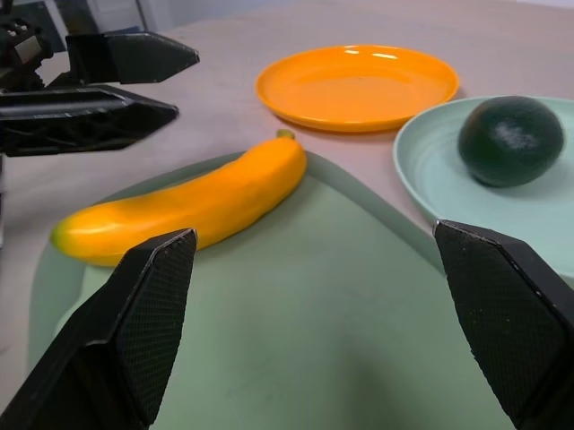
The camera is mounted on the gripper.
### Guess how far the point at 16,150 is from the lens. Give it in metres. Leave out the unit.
0.137

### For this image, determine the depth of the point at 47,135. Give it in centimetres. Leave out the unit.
13.2

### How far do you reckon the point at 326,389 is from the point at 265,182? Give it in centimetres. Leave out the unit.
12.0

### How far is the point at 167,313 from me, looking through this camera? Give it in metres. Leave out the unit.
0.079

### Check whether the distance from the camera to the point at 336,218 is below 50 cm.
yes

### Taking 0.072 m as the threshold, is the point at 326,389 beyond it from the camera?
yes

